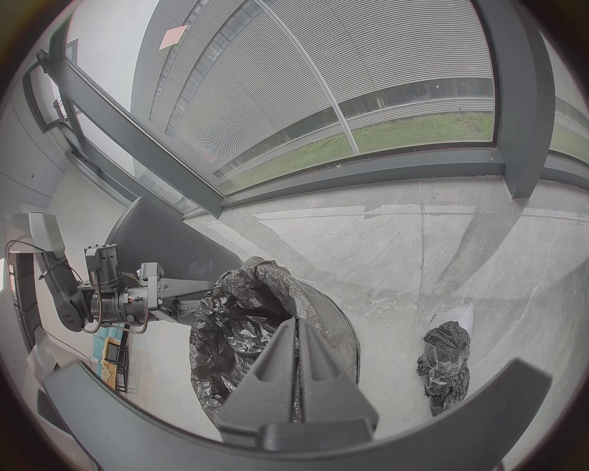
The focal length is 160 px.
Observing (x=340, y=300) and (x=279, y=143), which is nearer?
(x=340, y=300)

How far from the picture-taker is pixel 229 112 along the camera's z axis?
1.549 ft

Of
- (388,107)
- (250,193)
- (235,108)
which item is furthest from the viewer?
(250,193)

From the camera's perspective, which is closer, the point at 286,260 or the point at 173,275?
the point at 173,275

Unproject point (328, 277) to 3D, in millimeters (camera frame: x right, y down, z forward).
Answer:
(89, 104, 402)

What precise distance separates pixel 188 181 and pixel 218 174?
255 millimetres

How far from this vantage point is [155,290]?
16.6 centimetres

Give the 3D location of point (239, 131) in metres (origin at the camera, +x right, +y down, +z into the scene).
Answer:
(-0.219, -0.422, 0.544)

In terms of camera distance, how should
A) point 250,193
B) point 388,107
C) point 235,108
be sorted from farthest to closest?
point 250,193, point 235,108, point 388,107

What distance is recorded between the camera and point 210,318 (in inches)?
8.69

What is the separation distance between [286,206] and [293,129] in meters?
0.30

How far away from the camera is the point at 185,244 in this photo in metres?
0.39

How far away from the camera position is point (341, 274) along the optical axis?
384 millimetres

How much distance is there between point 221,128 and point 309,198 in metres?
0.48

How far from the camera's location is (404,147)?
15.17 inches

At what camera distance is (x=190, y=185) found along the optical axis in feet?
3.00

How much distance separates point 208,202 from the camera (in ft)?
3.35

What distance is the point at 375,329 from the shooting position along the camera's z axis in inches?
10.98

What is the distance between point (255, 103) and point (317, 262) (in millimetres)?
543

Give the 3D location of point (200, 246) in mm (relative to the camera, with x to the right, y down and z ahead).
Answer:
(-279, 28, 431)

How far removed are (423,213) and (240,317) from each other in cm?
46.3

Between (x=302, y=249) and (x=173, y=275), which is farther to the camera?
(x=302, y=249)

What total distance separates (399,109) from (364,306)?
498 mm
